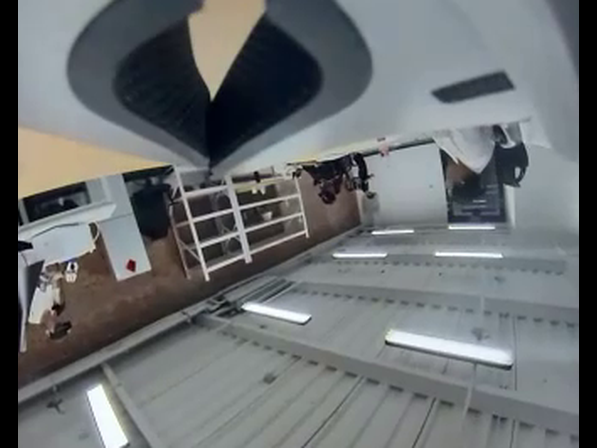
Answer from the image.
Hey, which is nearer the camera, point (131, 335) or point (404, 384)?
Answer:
The nearer one is point (404, 384).
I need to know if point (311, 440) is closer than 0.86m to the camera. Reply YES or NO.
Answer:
NO.
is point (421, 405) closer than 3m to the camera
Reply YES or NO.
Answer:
YES.
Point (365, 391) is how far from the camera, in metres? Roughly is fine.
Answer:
2.2m from the camera.
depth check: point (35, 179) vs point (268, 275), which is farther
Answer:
I'd go with point (268, 275).
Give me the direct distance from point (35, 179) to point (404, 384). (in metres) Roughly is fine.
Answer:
About 2.9m apart.
